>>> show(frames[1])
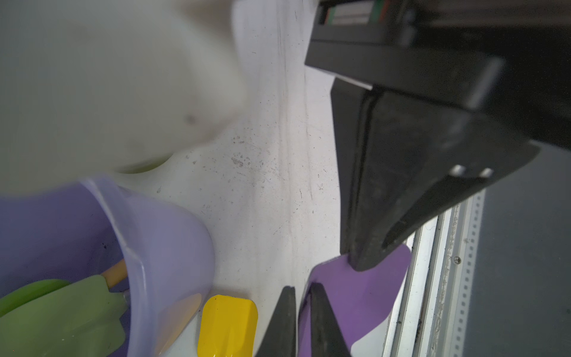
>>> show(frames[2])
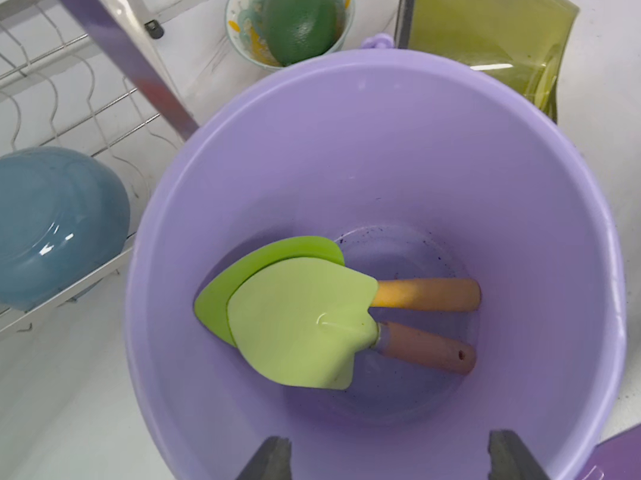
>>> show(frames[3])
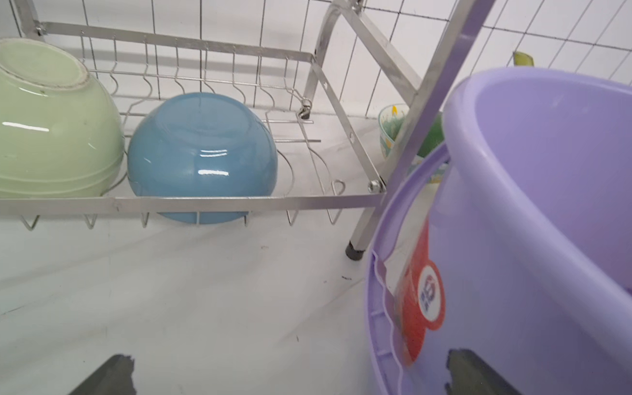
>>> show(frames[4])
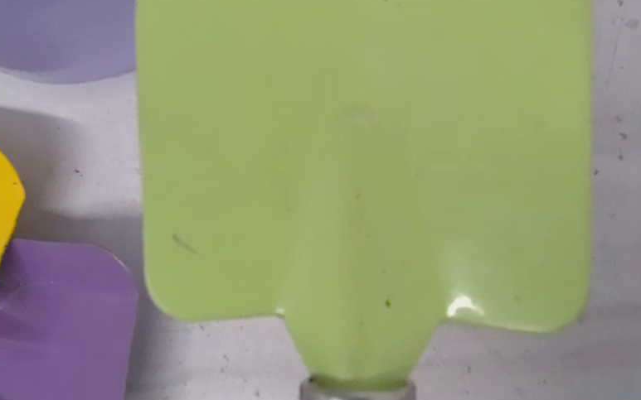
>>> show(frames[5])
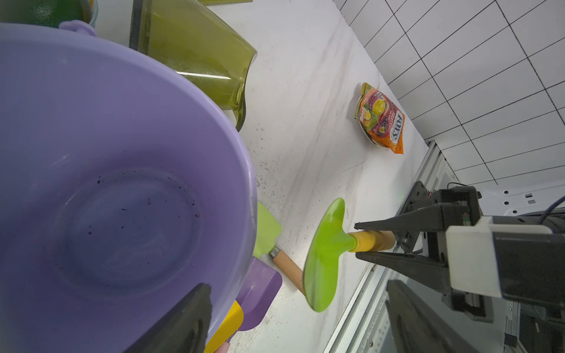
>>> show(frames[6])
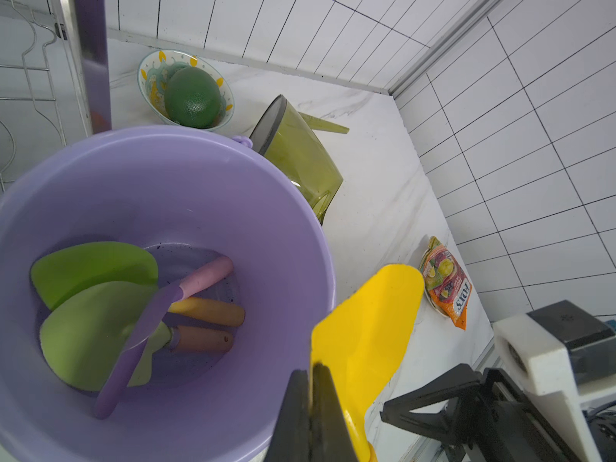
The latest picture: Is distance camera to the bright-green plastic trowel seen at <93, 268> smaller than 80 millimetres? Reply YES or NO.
NO
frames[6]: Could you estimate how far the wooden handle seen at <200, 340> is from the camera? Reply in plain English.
The wooden handle seen at <200, 340> lies at roughly 263 millimetres from the camera.
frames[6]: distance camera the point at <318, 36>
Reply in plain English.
The point at <318, 36> is at a depth of 538 millimetres.
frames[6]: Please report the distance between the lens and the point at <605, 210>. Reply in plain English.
From the look of it, the point at <605, 210> is 533 millimetres from the camera.
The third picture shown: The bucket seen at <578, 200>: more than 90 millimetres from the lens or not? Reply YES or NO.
YES
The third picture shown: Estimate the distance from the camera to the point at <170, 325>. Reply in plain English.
The point at <170, 325> appears at a camera distance of 210 millimetres.
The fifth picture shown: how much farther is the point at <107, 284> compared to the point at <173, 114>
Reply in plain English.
With the point at <173, 114> set to zero depth, the point at <107, 284> sits at 50 millimetres.
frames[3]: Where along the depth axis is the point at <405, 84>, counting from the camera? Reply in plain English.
The depth of the point at <405, 84> is 223 millimetres.
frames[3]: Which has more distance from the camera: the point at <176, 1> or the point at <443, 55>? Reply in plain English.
Checking the point at <443, 55> against the point at <176, 1>, the farther from the camera turns out to be the point at <176, 1>.
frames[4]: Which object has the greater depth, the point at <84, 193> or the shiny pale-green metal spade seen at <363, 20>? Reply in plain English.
Comparing how far the point at <84, 193> and the shiny pale-green metal spade seen at <363, 20> are from the camera, the farther is the point at <84, 193>.
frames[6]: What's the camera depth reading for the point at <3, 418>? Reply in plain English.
The depth of the point at <3, 418> is 105 millimetres.
